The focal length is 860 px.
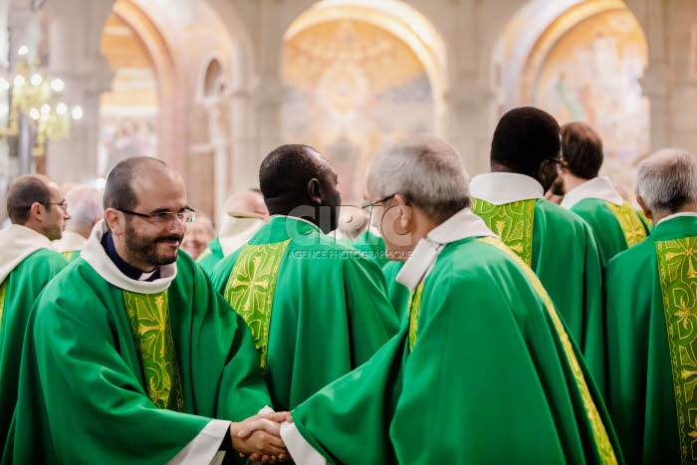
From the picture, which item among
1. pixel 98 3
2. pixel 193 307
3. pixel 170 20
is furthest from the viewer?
pixel 170 20

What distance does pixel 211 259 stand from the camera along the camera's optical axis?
5746 millimetres

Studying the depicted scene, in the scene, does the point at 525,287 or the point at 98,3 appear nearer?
the point at 525,287

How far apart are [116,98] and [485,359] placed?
17.1 m

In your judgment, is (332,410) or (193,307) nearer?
(332,410)

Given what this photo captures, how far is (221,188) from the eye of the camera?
695 inches

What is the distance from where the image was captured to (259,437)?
3090 mm

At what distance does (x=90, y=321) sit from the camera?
10.3ft

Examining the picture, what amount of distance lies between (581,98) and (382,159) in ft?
55.1

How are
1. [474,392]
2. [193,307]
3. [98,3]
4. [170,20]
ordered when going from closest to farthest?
[474,392], [193,307], [98,3], [170,20]

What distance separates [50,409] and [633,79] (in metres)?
16.8

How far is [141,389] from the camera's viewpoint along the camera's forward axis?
3.15 m

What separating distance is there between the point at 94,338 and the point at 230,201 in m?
2.77

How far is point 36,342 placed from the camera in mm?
3135

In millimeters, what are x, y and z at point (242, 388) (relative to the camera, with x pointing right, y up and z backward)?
(-415, -611, -3354)

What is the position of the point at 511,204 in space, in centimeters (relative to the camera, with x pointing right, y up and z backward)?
(76, 13, -398)

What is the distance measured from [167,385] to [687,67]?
1446 cm

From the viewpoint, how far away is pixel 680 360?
12.2ft

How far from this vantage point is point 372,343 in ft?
11.7

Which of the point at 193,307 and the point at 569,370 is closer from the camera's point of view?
the point at 569,370

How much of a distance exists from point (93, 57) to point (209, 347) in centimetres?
1214

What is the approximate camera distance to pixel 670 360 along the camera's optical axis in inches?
147

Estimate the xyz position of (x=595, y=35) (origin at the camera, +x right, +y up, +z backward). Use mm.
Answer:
(5247, 4180, -18188)
